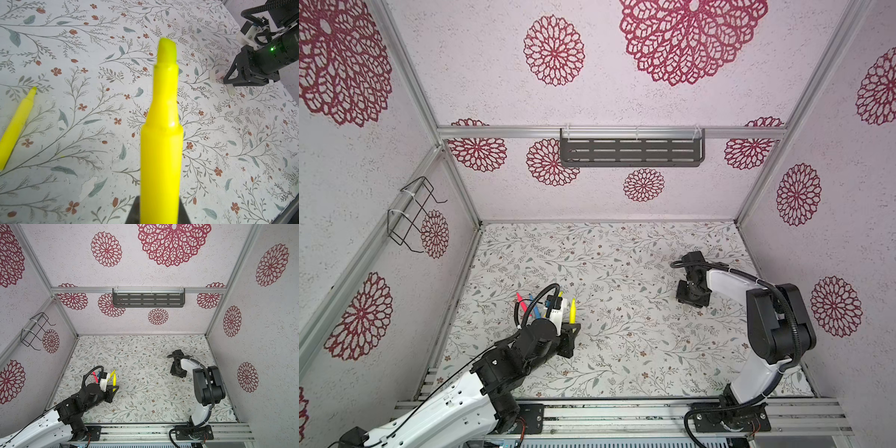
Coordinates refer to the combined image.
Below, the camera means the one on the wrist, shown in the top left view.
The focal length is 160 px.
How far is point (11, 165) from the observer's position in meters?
0.212

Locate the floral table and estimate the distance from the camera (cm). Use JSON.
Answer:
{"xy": [92, 35], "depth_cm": 36.1}

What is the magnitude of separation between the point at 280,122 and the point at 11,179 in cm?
61.7

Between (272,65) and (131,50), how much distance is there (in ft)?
1.007

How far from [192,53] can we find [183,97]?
16.5 centimetres

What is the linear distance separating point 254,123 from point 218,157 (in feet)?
0.582

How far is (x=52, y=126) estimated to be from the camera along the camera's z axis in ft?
0.818

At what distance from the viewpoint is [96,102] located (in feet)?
0.953

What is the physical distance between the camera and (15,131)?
0.222 m

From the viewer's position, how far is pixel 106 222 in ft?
0.705

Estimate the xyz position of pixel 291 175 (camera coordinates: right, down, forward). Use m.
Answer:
(0.351, 0.146, 0.367)

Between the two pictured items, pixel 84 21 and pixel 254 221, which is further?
pixel 84 21

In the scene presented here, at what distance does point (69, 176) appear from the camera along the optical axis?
226mm

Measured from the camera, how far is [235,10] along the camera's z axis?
72.5 cm

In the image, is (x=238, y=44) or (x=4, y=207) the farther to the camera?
(x=238, y=44)

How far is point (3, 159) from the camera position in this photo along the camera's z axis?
0.205 m

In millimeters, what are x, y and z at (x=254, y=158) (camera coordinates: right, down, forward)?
(245, 101, 352)

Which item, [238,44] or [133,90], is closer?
[133,90]

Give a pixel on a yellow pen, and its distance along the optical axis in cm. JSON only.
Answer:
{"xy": [161, 120], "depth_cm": 5.3}
